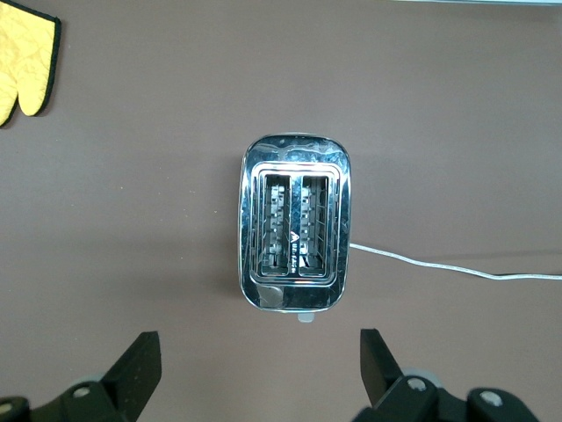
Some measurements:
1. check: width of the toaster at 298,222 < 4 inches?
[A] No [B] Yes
A
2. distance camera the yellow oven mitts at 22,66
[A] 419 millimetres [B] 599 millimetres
B
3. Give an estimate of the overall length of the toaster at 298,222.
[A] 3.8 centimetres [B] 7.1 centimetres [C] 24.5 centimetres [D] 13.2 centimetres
C
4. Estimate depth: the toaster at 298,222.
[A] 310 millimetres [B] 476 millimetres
B
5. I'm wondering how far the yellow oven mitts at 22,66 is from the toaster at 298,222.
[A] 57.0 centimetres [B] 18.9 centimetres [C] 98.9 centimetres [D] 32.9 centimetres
A
